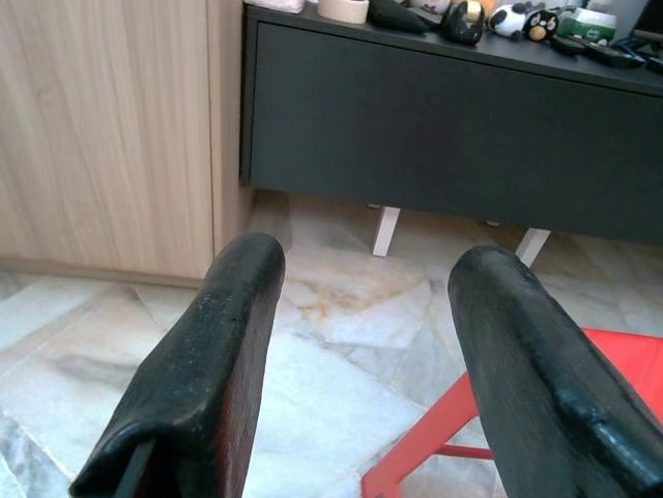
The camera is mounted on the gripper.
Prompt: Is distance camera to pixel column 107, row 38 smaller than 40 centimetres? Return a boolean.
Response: False

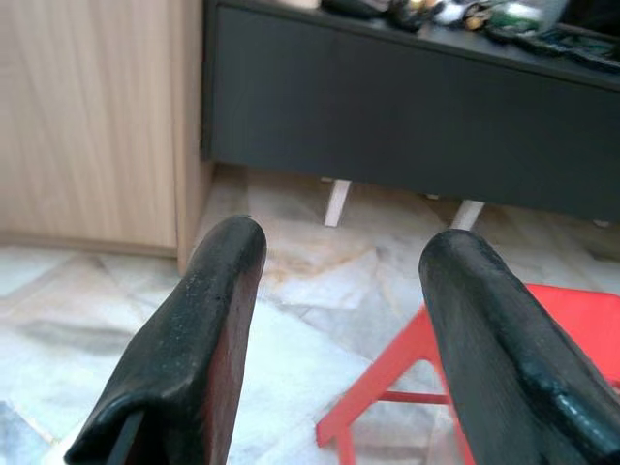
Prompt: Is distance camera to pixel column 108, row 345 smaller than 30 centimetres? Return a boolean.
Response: False

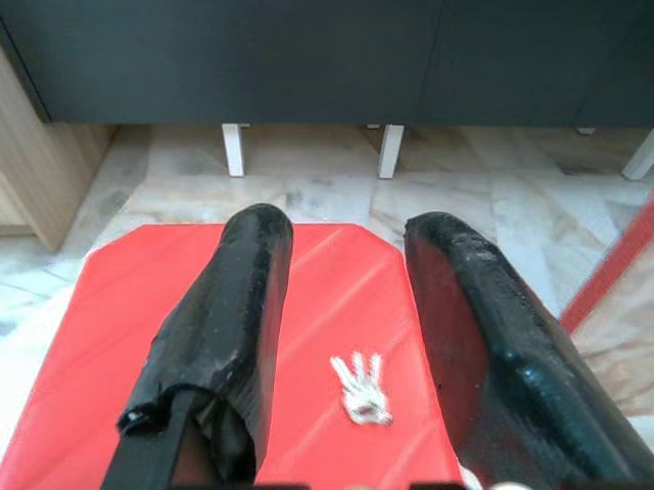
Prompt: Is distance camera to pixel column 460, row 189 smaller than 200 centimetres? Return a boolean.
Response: True

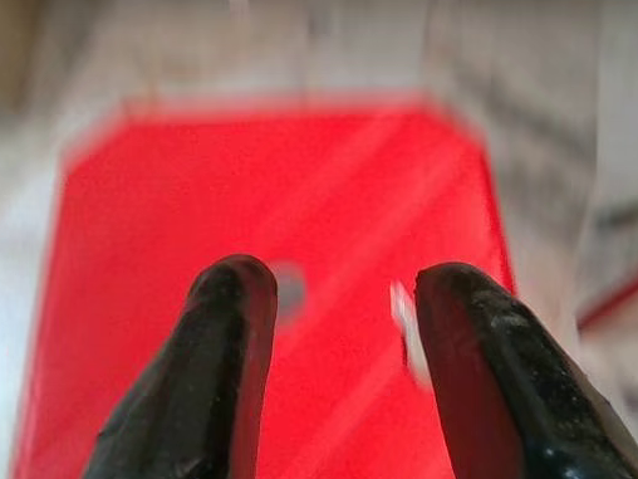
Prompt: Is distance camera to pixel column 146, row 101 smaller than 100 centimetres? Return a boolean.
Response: True

